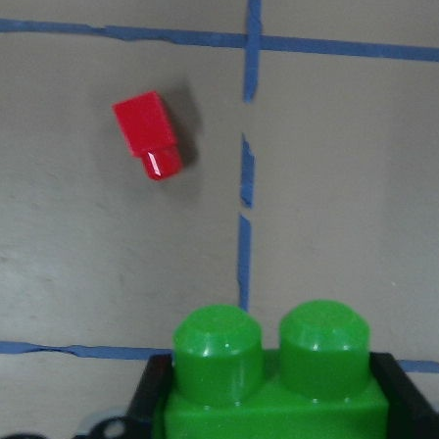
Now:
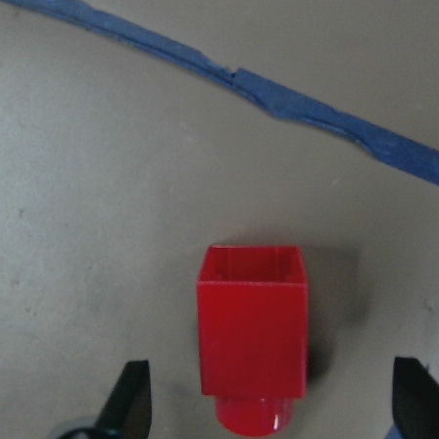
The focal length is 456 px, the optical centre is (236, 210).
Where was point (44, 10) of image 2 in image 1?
[19, 31]
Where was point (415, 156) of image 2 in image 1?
[194, 38]
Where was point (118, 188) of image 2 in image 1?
[73, 98]
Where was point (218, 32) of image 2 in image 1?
[93, 16]
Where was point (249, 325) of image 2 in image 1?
[140, 118]
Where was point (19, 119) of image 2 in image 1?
[21, 81]
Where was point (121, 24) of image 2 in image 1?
[53, 26]
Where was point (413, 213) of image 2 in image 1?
[204, 63]
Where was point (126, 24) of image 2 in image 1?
[55, 25]
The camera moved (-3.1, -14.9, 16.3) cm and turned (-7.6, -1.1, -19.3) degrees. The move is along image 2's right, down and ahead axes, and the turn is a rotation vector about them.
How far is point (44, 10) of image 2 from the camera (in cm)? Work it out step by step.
In image 1: (19, 31)
Lens distortion: small
Corrected for the turn = (19, 31) rotated by (7.6, 1.1, 19.3) degrees = (100, -107)
Parallax in y = -107 - 10 = -117 px
Pixels from centre = -107 - 210 = -317 px
Depth = (focal length * move down - pixels from centre * move ahead) / parallax = (456 * (-14.9) - (-317) * 16.3) / (-117) = (-6794.4 - (-5167.1)) / (-117) = -1627.3 / (-117) = 13.9 cm
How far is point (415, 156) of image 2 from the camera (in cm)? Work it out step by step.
In image 1: (194, 38)
Lens distortion: small
Corrected for the turn = (194, 38) rotated by (7.6, 1.1, 19.3) degrees = (274, -37)
Parallax in y = -37 - 156 = -193 px
Pixels from centre = -37 - 210 = -247 px
Depth = (focal length * move down - pixels from centre * move ahead) / parallax = (456 * (-14.9) - (-247) * 16.3) / (-193) = (-6794.4 - (-4026.1)) / (-193) = -2768.3 / (-193) = 14.3 cm
